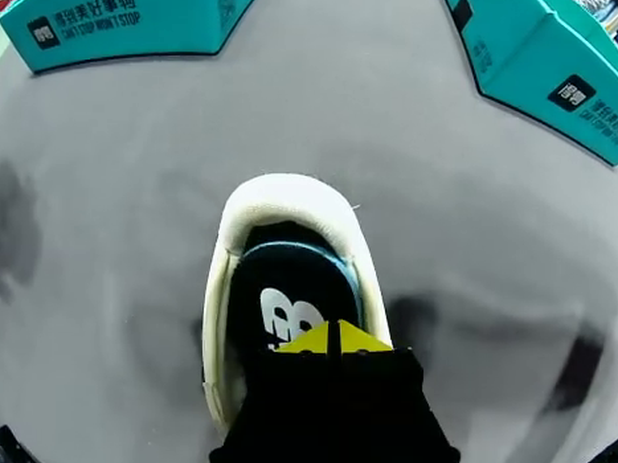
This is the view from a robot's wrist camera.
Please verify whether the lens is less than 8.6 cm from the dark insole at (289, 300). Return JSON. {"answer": false}
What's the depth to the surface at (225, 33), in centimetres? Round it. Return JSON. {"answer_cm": 23}
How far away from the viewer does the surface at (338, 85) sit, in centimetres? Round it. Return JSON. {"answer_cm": 23}
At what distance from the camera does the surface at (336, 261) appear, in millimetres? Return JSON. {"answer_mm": 99}
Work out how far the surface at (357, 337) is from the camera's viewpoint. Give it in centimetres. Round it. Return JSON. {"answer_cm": 9}
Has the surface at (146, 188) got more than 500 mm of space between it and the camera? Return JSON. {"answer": false}
